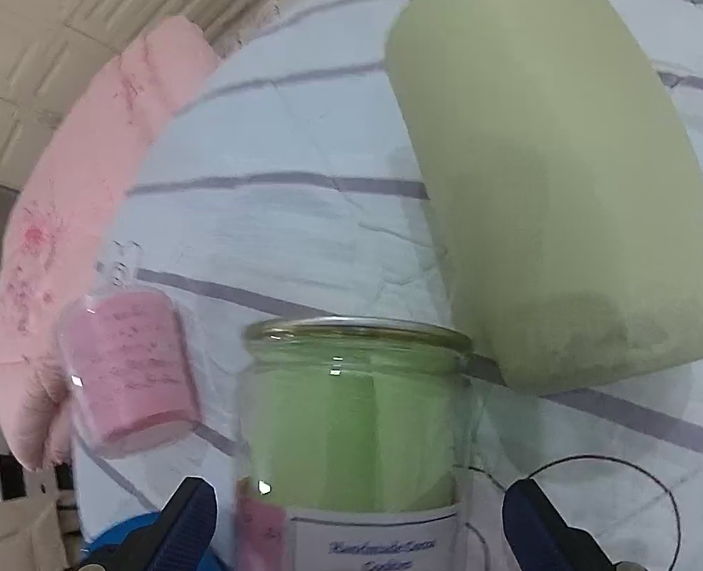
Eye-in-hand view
<question>Range to point <694, 319>?</question>
<answer>6.6 centimeters</answer>
<question>If I'm looking through this camera, how far away is point <39, 146>?</question>
<answer>152.6 centimeters</answer>
<question>What's the distance from my viewpoint to the pale green cylinder cushion located at <545, 180>?</question>
<answer>8.0 centimeters</answer>
<question>So which is further, point <653, 124> or point <535, 414>?</question>
<answer>point <535, 414></answer>
<question>I need the depth offset of point <272, 11> relative to point <654, 241>, please.</question>
<answer>106.8 centimeters</answer>
<question>In this image, is point <64, 392> over 100 centimeters away from the camera?</question>
<answer>no</answer>
